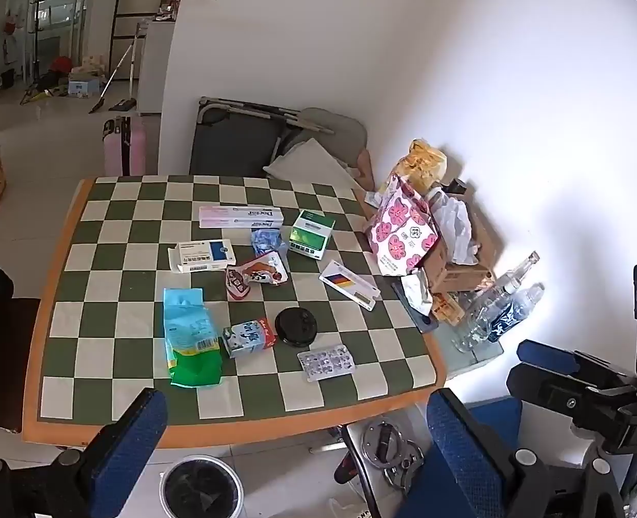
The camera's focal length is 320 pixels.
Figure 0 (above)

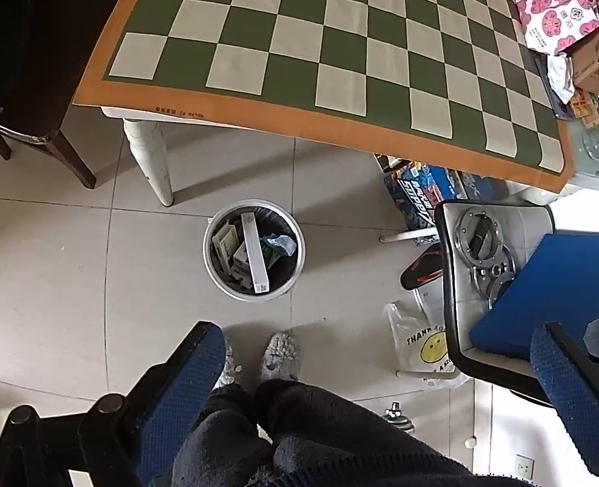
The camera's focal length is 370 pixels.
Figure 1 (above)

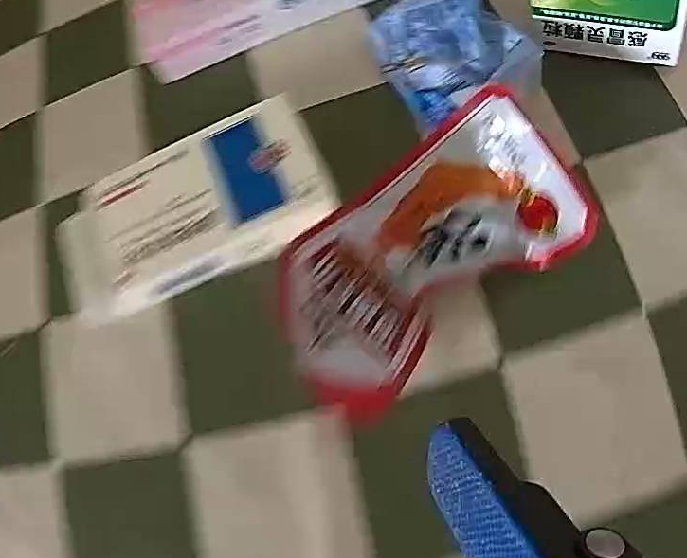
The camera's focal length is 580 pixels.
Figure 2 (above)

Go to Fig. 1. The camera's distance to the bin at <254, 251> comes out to 90cm.
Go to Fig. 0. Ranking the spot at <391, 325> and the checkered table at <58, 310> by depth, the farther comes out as the spot at <391, 325>.
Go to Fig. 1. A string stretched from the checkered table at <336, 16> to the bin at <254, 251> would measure 56cm.
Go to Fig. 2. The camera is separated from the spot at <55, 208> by 29cm.
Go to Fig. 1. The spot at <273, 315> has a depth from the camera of 114cm.
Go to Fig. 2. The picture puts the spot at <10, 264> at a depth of 28cm.
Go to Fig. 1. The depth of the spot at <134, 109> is 41cm.
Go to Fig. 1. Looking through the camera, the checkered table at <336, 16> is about 51cm away.
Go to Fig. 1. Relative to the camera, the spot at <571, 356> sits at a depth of 8cm.
